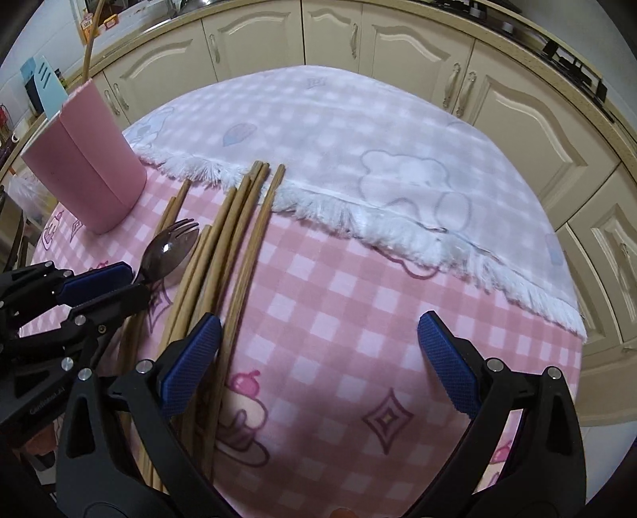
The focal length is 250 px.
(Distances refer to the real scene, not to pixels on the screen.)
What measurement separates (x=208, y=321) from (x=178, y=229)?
63 mm

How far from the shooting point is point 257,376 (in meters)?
0.106

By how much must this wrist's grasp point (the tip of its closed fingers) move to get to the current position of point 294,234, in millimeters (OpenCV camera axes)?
(-16, -43, 13)

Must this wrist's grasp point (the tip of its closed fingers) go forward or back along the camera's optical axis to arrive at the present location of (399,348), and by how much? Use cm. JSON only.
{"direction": "back", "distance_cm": 1.9}

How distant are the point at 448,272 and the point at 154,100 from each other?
114.2cm

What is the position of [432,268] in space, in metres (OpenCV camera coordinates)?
(0.064, 0.013, 0.129)

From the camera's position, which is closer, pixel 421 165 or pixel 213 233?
pixel 213 233

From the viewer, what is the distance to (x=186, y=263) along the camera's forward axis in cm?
13.5

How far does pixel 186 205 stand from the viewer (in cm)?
15.6

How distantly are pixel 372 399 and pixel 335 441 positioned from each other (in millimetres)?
28

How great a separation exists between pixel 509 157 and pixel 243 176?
23.48 inches

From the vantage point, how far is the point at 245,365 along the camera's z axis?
10.9cm

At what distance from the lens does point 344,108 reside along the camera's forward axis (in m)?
0.197

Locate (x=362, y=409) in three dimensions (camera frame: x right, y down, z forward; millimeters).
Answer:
(20, 78, 97)

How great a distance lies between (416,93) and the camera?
0.583 metres

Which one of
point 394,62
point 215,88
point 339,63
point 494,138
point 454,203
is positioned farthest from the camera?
point 339,63

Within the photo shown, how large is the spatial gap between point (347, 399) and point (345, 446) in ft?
0.084

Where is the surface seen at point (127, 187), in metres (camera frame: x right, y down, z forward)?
(-0.155, -0.046, 0.148)

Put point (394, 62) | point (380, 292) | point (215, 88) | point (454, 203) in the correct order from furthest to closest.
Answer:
point (394, 62), point (215, 88), point (454, 203), point (380, 292)

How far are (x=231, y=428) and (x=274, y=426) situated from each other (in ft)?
0.076

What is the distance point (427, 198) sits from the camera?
0.148m

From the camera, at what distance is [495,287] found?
12.0 centimetres

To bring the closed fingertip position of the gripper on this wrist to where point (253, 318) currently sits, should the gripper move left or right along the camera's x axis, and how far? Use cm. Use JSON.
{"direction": "left", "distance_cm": 3.6}

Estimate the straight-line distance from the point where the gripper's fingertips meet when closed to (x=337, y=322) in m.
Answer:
0.013

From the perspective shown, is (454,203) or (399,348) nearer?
(399,348)

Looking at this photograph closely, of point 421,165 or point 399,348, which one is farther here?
point 421,165

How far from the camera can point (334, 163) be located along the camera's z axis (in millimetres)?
164
